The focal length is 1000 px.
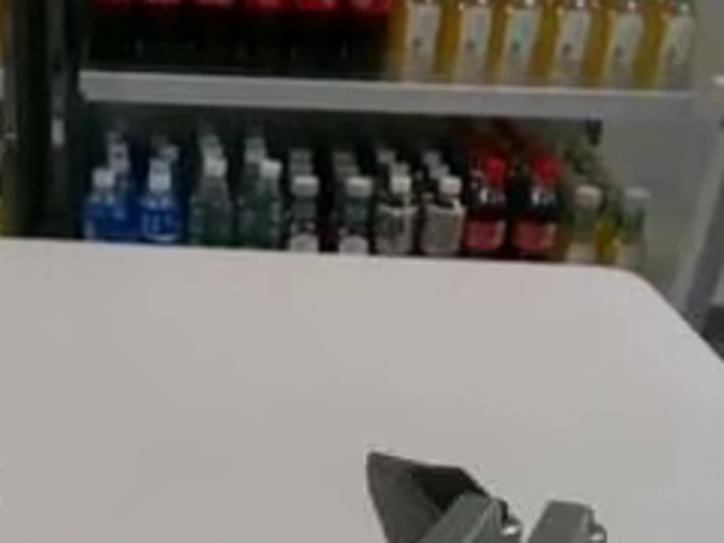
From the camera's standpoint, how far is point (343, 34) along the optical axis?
57.39 inches

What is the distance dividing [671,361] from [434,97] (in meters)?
0.920

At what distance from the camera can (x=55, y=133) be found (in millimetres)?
1327

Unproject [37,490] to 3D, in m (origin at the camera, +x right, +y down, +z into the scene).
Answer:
(-0.138, 0.093, 0.404)

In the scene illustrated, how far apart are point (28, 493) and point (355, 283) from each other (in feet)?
0.954

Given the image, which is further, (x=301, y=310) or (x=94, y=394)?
(x=301, y=310)

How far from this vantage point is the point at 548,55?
1.499 meters

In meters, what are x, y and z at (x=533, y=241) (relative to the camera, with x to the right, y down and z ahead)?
(0.252, -0.043, 1.578)

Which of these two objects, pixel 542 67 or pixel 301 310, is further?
pixel 542 67

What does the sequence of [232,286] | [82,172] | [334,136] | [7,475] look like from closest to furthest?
[7,475] < [232,286] < [82,172] < [334,136]

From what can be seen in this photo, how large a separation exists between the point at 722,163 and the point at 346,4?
54.1 centimetres

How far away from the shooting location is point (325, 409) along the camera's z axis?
19.62 inches

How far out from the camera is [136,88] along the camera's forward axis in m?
1.377

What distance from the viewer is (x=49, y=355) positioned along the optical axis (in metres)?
0.509

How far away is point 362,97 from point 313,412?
100.0 cm

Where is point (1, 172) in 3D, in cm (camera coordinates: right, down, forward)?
(-54.7, -15.1, 145.6)

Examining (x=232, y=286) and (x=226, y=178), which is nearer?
(x=232, y=286)

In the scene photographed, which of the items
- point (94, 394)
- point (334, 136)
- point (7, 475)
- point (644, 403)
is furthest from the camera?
point (334, 136)

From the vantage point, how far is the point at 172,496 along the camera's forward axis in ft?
1.363

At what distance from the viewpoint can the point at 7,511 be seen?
0.388m

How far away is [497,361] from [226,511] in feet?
0.688

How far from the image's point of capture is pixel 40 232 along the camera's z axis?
1368mm

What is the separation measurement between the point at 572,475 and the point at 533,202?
44.00 inches
